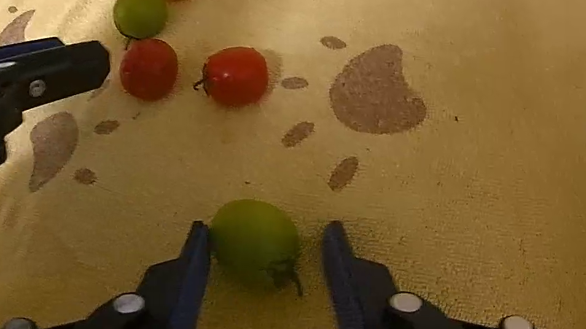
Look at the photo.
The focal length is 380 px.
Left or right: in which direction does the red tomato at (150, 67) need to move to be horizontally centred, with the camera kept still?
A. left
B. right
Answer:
B
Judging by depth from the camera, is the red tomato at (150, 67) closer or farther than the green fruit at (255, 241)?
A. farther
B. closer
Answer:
A
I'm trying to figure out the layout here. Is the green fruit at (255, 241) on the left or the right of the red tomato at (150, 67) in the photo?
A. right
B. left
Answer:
A
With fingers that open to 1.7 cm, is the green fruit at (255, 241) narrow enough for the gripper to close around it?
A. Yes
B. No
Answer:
B
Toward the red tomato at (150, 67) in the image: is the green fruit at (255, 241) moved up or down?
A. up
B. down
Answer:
A
